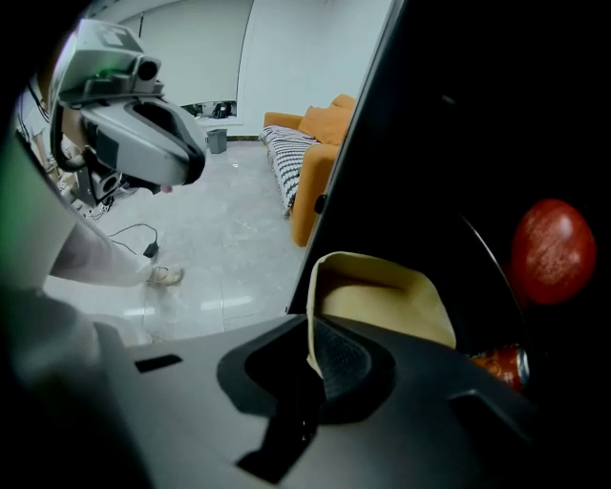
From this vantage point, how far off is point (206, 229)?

About 0.758 metres.

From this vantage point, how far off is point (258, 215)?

About 0.912 metres.

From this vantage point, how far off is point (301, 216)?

About 0.494 metres.

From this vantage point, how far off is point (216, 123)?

About 1.561 metres.

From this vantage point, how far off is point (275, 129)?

About 1.178 metres.

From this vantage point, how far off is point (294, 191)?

About 0.521 metres.

